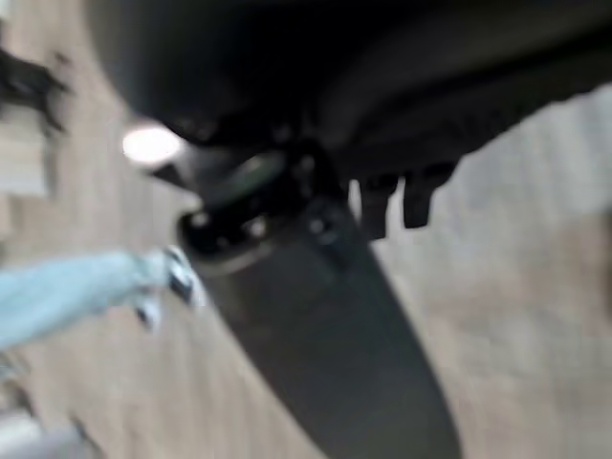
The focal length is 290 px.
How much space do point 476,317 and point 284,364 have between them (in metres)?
0.504

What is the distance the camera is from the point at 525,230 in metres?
0.440

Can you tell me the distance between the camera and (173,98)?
0.048 meters

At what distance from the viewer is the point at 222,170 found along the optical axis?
0.062 m

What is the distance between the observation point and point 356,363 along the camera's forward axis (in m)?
0.084

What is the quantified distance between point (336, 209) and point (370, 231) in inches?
2.46

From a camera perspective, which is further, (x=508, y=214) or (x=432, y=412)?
(x=508, y=214)

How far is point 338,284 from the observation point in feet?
0.229

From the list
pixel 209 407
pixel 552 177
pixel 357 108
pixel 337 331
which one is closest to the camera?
pixel 357 108

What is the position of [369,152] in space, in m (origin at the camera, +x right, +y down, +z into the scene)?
(0.015, -0.021, 0.070)

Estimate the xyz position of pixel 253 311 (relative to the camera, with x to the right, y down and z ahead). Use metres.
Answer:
(-0.012, 0.018, 0.070)

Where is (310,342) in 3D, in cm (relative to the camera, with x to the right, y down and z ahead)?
(0.1, 2.8, 7.7)

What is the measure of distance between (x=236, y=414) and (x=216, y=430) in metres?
0.115

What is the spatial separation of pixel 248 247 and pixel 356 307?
32mm

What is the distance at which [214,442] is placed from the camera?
0.869 m

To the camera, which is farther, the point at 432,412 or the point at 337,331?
the point at 432,412

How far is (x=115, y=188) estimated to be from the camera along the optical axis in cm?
108.5

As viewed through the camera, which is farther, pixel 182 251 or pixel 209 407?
pixel 209 407

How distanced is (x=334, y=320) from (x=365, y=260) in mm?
18

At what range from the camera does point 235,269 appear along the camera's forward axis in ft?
0.212

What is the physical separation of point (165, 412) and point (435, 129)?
1.216 metres

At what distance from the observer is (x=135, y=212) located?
1.031 metres

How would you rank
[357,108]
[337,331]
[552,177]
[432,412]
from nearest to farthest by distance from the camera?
[357,108] < [337,331] < [432,412] < [552,177]
